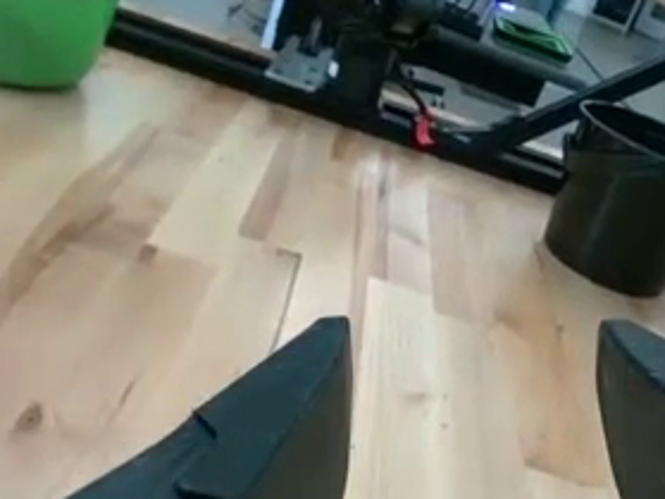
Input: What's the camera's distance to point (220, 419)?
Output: Roughly 76 mm.
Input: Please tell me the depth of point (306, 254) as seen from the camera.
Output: Roughly 497 mm.
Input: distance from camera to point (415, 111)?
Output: Roughly 802 mm.
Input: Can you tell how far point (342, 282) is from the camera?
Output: Roughly 480 mm.
